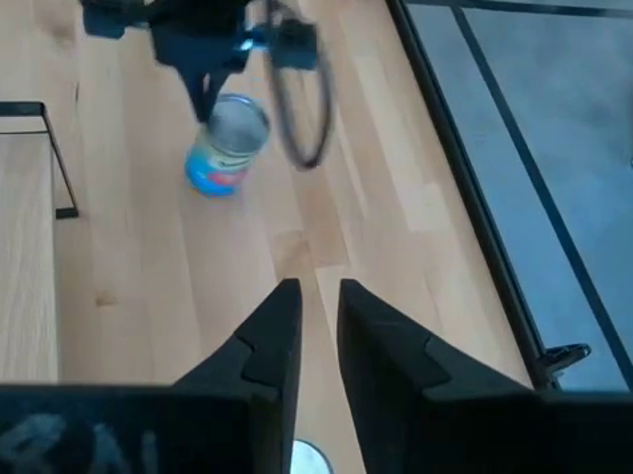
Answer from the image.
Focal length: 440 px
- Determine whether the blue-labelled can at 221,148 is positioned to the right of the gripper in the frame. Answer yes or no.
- No
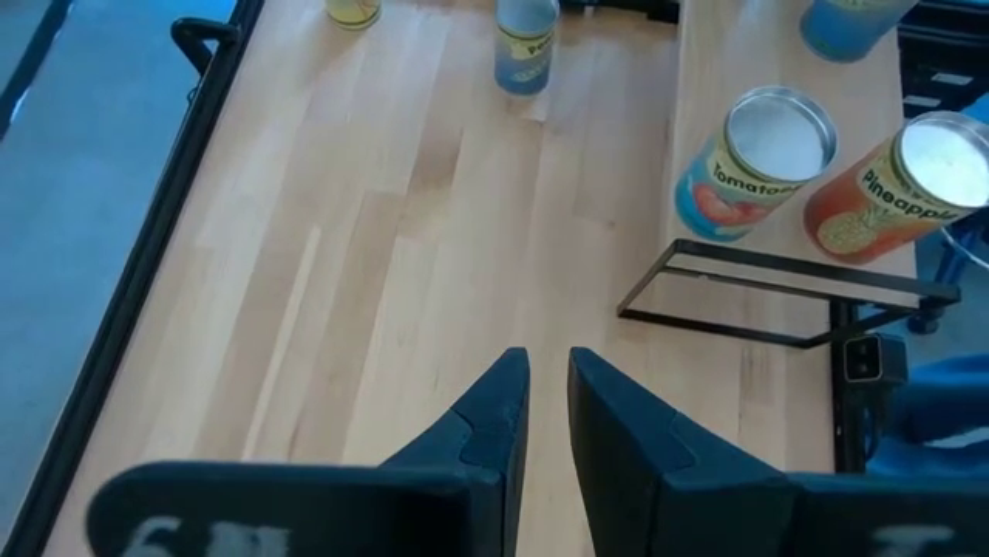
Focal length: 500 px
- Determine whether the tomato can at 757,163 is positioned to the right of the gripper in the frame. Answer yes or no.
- Yes
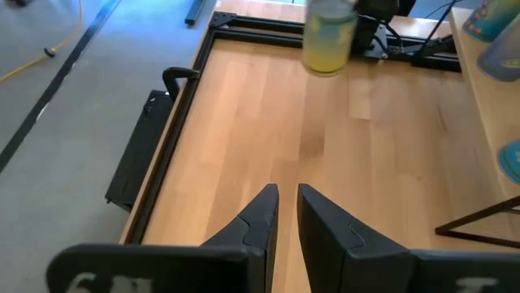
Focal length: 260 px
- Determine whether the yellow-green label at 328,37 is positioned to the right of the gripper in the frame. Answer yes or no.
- Yes
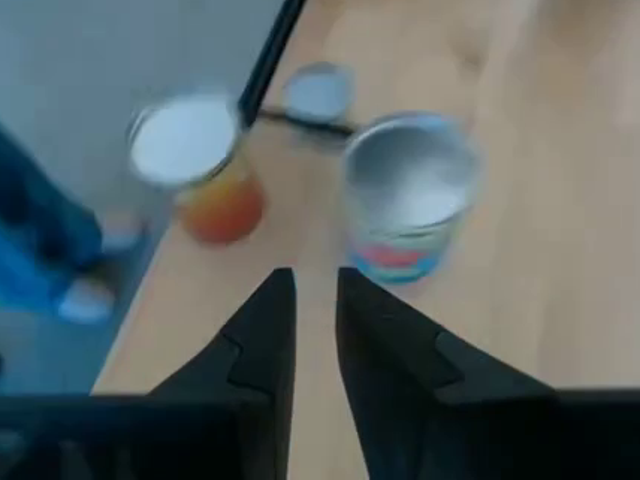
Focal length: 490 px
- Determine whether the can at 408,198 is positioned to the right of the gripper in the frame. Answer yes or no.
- Yes
